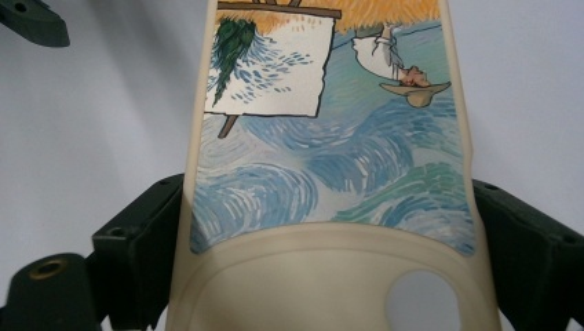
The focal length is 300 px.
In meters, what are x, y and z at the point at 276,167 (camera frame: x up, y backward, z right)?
(-0.001, -0.072, -0.004)

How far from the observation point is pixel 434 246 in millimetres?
68

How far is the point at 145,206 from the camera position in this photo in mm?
67

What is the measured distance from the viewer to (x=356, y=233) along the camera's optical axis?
0.229ft

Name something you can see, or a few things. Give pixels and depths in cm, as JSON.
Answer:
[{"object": "cream rubbery phone case", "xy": [331, 171], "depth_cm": 7.1}]

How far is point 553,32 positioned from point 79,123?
1.037 ft

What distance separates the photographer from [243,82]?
0.077m

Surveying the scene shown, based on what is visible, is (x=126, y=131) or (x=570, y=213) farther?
(x=126, y=131)

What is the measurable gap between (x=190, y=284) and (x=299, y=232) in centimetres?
2.7

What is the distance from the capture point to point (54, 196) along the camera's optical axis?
0.599 feet

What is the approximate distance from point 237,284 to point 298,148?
0.113 ft

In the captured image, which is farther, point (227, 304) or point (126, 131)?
point (126, 131)

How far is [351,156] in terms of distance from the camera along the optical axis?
0.234 ft

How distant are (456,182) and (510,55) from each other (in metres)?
0.175

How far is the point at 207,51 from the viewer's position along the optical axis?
80 millimetres

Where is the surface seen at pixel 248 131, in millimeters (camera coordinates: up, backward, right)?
(8, -74, -11)

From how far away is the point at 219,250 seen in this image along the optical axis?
6.9 centimetres

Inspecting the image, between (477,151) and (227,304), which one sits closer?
(227,304)
